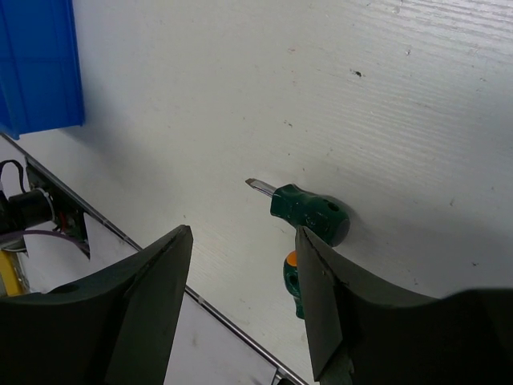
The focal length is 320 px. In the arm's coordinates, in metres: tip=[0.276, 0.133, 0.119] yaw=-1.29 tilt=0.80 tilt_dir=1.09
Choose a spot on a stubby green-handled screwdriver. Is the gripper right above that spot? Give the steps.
Stubby green-handled screwdriver: at (321, 212)
Spot straight below the gripper: (337, 178)
Error right in the picture ≈ 0.002 m
Error up in the picture ≈ -0.018 m
Picture right, in the arm's axes = (cos(yaw), sin(yaw)) = (cos(-1.29), sin(-1.29)) = (0.277, -0.961)
Picture up, in the arm's axes = (-sin(yaw), cos(yaw)) = (0.961, 0.277)
Move = error right × picture right + error up × picture up = 0.002 × (0.277, -0.961) + (-0.018) × (0.961, 0.277) = (-0.017, -0.007) m
New position = tip + move = (0.276, 0.133) + (-0.017, -0.007) = (0.259, 0.126) m
Distance to move = √((-0.017)² + (-0.007)²) = 0.018 m
Lined up (within 0.02 m)? 0.018 < 0.02, so yes
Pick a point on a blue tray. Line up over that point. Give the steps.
Blue tray: at (42, 99)
Spot straight below the gripper: (337, 178)
Error right in the picture ≈ -0.361 m
Error up in the picture ≈ 0.042 m
Picture right, in the arm's axes = (cos(yaw), sin(yaw)) = (cos(-1.29), sin(-1.29)) = (0.277, -0.961)
Picture up, in the arm's axes = (-sin(yaw), cos(yaw)) = (0.961, 0.277)
Move = error right × picture right + error up × picture up = -0.361 × (0.277, -0.961) + 0.042 × (0.961, 0.277) = (-0.060, 0.359) m
New position = tip + move = (0.276, 0.133) + (-0.060, 0.359) = (0.216, 0.492) m
Distance to move = √((-0.060)² + 0.359²) = 0.364 m
Lined up to begin with (within 0.02 m)? 0.364 ≥ 0.02, so no
